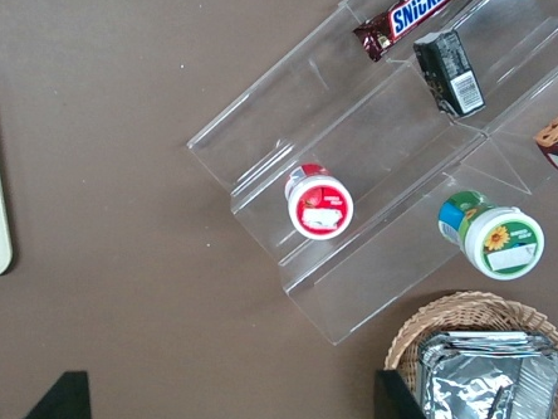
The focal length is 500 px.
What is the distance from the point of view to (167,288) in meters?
0.617

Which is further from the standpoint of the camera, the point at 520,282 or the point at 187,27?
the point at 520,282

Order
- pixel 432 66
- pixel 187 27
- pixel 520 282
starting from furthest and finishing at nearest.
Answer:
pixel 520 282
pixel 187 27
pixel 432 66

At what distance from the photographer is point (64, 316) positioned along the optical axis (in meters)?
0.623

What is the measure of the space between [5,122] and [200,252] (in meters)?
0.264

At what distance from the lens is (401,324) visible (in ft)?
2.146

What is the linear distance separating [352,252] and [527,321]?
0.778ft

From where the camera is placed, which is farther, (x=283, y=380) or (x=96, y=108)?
(x=283, y=380)

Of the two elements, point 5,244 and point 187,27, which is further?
point 5,244

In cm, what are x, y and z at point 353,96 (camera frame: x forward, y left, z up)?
(56.4, -8.4, 12.8)

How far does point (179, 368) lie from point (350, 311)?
0.243 meters

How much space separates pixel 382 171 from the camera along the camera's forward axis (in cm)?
59.2

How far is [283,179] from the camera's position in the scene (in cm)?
55.5

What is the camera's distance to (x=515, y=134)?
55.3cm

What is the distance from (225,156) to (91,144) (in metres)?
0.154

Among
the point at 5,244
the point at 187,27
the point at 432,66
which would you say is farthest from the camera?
the point at 5,244

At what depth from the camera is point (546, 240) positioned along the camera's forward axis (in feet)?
2.037

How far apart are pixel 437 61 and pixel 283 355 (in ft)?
1.340

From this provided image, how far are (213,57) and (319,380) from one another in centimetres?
43.0

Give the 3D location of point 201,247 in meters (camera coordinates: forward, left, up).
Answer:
(0.605, 0.094, -0.046)

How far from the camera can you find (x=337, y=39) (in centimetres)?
54.4

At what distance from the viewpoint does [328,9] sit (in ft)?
1.766

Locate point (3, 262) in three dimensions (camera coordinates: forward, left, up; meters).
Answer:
(0.593, 0.330, -0.063)
